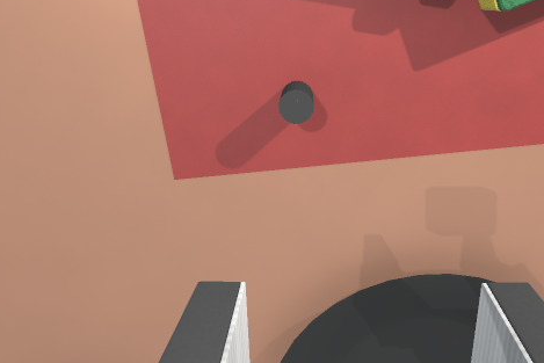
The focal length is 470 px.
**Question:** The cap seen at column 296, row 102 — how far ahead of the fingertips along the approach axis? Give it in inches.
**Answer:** 6.6 in.

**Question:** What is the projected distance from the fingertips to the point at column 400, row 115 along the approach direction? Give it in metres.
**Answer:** 0.199 m.

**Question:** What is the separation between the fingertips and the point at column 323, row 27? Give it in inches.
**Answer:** 8.1 in.

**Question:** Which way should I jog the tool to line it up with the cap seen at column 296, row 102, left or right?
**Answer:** Left.

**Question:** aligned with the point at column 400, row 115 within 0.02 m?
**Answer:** Nope.

